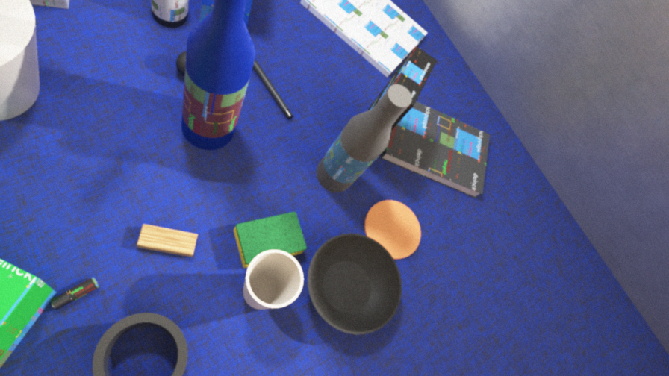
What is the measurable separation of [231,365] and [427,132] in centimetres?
47.9

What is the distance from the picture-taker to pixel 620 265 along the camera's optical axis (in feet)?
2.687

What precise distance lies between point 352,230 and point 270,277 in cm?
14.7

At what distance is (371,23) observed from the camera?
0.854 metres

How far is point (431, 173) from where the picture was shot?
2.527 ft

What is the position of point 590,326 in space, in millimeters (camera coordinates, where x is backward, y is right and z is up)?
(-781, 431, -233)

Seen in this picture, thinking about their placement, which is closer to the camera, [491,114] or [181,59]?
[181,59]

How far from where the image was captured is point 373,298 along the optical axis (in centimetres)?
66.5

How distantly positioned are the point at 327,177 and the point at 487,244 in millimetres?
301

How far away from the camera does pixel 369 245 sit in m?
0.669

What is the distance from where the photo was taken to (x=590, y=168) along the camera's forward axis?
793mm

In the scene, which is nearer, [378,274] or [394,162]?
[378,274]

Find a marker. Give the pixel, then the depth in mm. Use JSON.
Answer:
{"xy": [272, 90], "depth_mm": 735}

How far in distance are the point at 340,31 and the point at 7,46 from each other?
1.651 ft

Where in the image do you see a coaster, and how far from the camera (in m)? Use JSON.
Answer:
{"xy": [393, 227], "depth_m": 0.722}

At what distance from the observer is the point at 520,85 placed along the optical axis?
83.9 cm

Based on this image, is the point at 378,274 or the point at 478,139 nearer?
the point at 378,274

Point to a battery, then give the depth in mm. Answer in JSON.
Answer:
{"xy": [74, 293], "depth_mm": 540}

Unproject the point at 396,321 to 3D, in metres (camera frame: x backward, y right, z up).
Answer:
(-0.672, 0.090, -0.193)

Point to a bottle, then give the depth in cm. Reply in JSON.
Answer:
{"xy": [361, 141], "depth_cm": 58.3}

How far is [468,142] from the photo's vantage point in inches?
32.11
